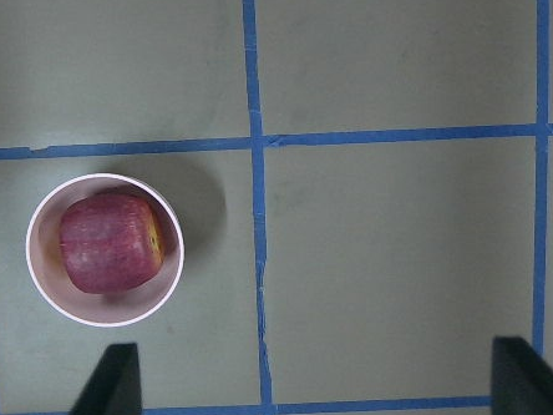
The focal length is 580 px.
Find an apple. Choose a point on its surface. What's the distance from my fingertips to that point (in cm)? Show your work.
Where the fingertips would meet: at (312, 353), depth ≈ 16.0 cm
Apple: at (110, 237), depth ≈ 42.3 cm
Forward = object depth - fingertip depth = 42.3 - 16.0 = 26.3 cm
Right of the fingertips ≈ -12.8 cm
Down from the fingertips ≈ 1.0 cm
Straight-line distance = √(forward² + right² + down²) = √(26.3² + (-12.8)² + 1.0²) = 29.3 cm
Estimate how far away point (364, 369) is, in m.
0.51
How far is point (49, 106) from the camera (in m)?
0.48
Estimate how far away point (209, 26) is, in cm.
46.8
